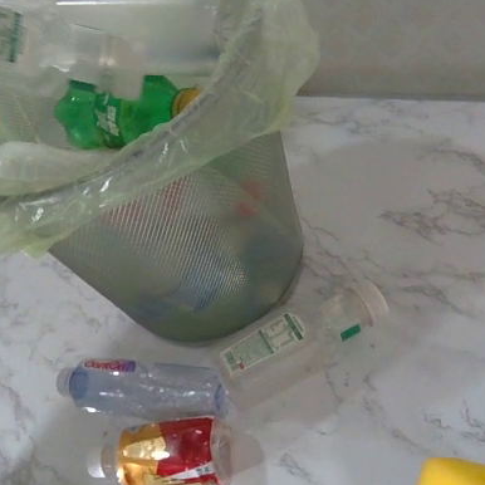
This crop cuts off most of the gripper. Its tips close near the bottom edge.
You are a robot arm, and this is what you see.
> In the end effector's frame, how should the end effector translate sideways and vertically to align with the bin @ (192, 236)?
right by 0.6 cm, down by 4.2 cm
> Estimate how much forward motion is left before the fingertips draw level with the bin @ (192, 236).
27.1 cm
